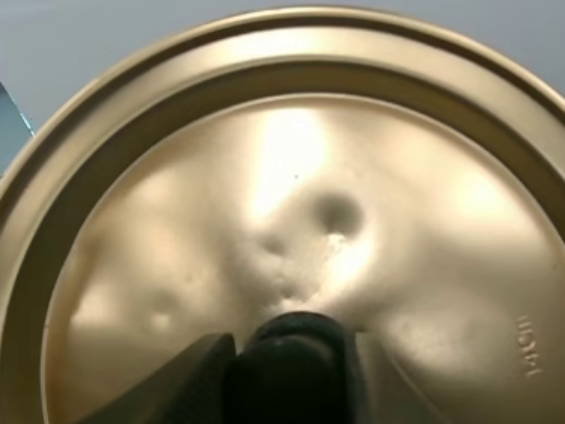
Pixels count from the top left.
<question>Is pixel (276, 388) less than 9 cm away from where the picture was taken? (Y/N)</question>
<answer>N</answer>
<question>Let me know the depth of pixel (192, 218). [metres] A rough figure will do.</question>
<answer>0.15 m</answer>
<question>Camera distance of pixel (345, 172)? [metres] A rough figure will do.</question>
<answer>0.15 m</answer>
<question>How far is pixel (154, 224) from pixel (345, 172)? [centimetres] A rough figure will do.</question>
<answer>5 cm</answer>
